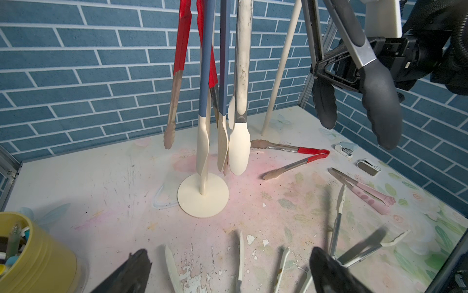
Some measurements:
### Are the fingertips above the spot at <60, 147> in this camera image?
no

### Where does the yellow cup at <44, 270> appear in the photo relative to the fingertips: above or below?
below

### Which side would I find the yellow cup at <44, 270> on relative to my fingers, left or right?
left

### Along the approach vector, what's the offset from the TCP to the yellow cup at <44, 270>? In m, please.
0.068

